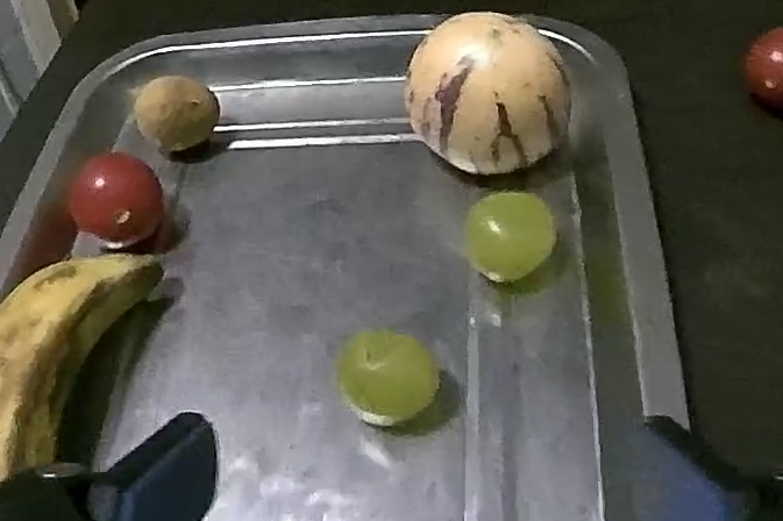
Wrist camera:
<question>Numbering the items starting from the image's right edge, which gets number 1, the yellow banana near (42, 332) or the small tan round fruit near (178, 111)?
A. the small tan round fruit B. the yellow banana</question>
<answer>A</answer>
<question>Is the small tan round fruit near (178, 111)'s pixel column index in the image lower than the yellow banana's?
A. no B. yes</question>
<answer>A</answer>
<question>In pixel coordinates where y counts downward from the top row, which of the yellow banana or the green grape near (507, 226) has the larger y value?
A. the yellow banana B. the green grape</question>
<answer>A</answer>
